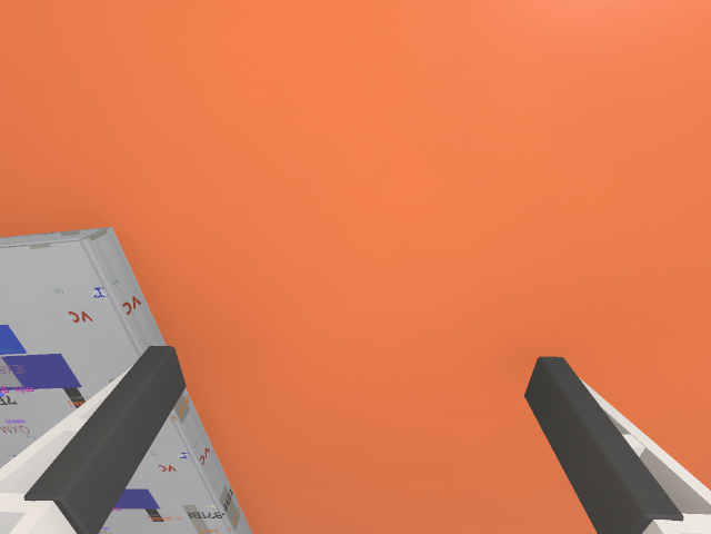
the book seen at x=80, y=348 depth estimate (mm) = 98
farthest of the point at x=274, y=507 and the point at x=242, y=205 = point at x=274, y=507
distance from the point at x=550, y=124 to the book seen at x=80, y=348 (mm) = 137
